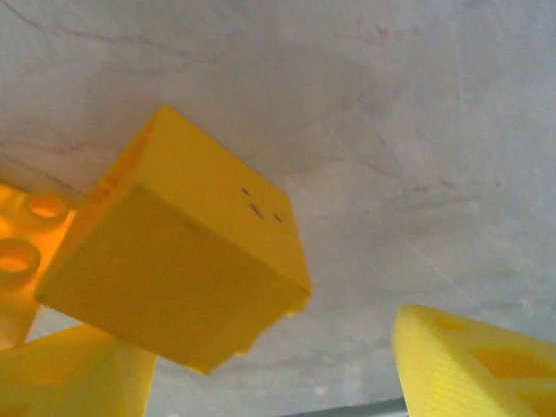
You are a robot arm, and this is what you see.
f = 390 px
Q1. Quick one: depth of the yellow brick near (x=183, y=257)?
A1. 6.5 cm.

Q2. The yellow brick near (x=183, y=257), left or right of the fingertips, and how much?
A2. Left 1.5 cm.

Q3. How far do you have to raise or lower the gripper, in its own frame, to point straight at the yellow brick near (x=183, y=257)?
A3. Up 3.2 cm.

